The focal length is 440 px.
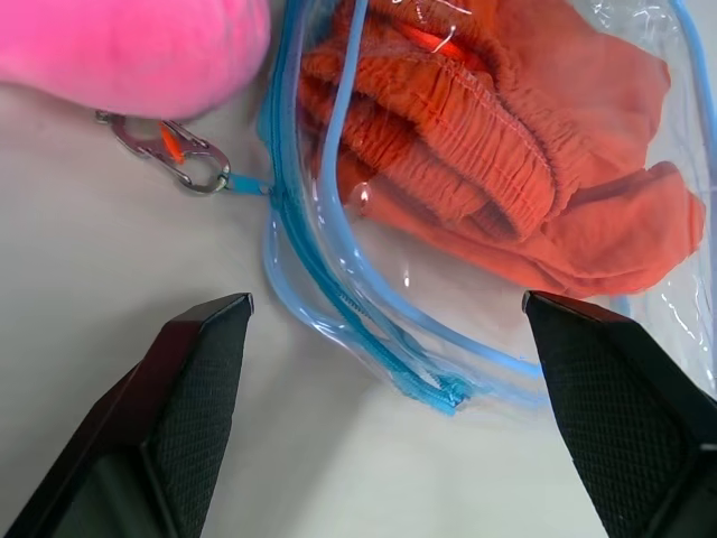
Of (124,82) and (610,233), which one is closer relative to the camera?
(124,82)

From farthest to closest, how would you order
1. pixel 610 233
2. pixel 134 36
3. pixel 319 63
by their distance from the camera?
pixel 610 233
pixel 319 63
pixel 134 36

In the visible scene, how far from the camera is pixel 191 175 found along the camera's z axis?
117 millimetres

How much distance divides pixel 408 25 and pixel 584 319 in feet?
0.309

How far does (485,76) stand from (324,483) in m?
0.125

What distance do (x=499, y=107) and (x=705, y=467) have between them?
0.098m

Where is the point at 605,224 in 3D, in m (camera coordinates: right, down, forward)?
(0.090, -0.016, 0.156)

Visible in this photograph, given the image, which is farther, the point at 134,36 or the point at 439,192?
the point at 439,192

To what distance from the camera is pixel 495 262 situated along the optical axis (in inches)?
5.76

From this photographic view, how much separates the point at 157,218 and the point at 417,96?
7.3cm

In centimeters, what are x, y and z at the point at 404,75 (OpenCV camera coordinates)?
(1.3, -4.9, 11.1)

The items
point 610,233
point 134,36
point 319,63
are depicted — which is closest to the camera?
point 134,36

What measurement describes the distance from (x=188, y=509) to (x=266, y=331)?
5.7 centimetres

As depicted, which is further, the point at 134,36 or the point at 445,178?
the point at 445,178

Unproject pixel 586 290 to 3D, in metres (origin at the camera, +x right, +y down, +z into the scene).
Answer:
(0.080, 0.007, 0.150)

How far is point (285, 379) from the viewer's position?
0.398ft

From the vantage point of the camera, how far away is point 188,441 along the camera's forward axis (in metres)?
0.065

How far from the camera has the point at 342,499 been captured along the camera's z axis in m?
0.123

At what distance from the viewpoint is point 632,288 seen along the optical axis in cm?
15.4

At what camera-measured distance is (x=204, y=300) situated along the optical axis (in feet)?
0.372

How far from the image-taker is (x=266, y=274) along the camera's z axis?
12.2 centimetres

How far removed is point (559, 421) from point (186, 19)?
107mm

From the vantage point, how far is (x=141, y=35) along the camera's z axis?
0.081 meters
